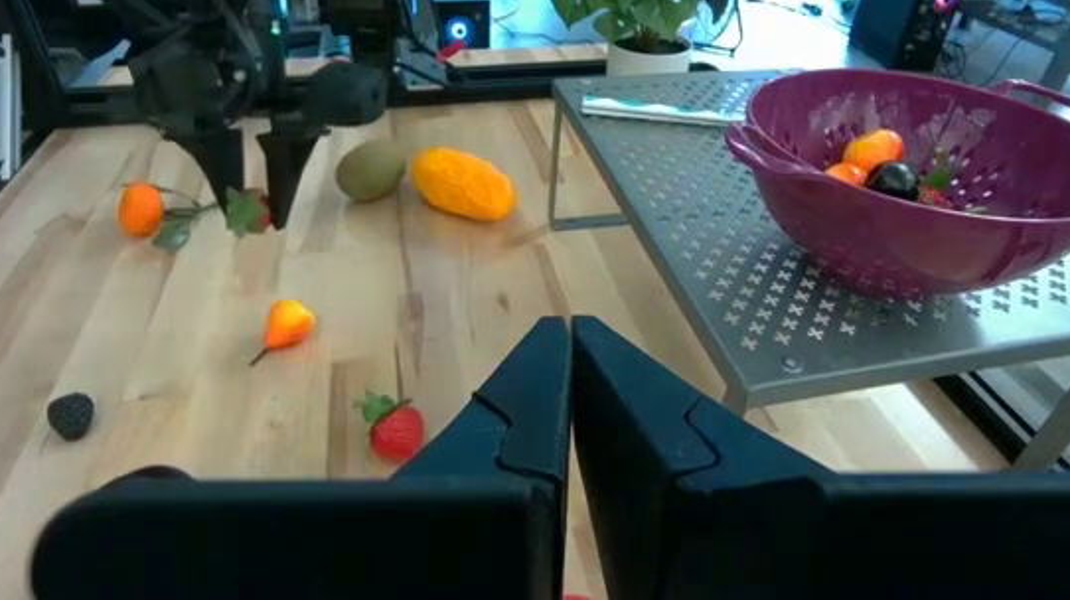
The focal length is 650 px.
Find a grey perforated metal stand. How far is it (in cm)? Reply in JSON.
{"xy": [806, 340], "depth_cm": 27.4}
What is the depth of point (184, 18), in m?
0.366
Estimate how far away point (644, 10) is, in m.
0.631
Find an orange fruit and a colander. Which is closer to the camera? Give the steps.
Orange fruit: at (139, 214), depth ~ 53.7 cm
Colander: at (1043, 182), depth ~ 29.1 cm
Compare the depths: 29.1 < 53.7
Closer: colander
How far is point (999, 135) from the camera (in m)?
0.311
